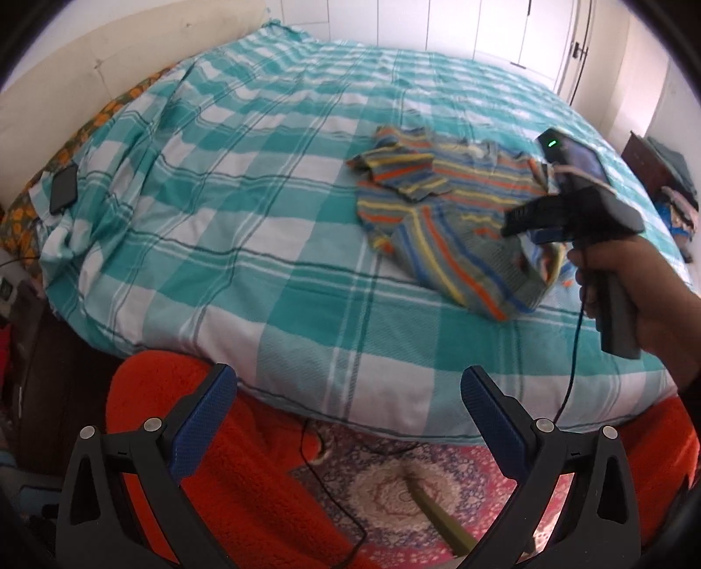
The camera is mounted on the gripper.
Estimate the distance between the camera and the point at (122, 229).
Approximately 0.340 metres.
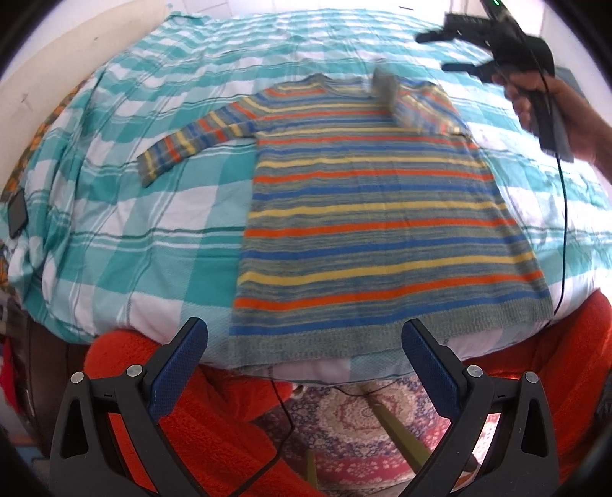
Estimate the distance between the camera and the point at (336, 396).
Approximately 0.575 metres.
